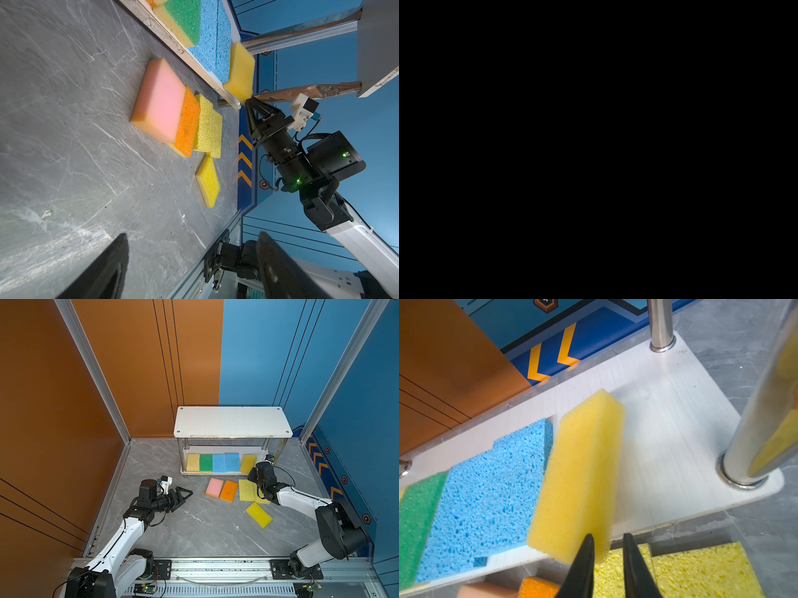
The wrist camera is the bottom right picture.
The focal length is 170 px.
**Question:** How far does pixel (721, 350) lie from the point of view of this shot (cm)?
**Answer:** It's about 24.1 cm away.

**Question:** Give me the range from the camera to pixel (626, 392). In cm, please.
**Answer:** About 19.4 cm from the camera.

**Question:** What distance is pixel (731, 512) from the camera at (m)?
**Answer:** Around 0.163 m.

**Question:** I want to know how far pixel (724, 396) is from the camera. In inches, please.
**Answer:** Around 5.7 in.

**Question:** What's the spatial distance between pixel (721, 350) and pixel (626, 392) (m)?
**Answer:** Just about 0.174 m.

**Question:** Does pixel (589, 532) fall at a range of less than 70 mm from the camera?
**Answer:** no

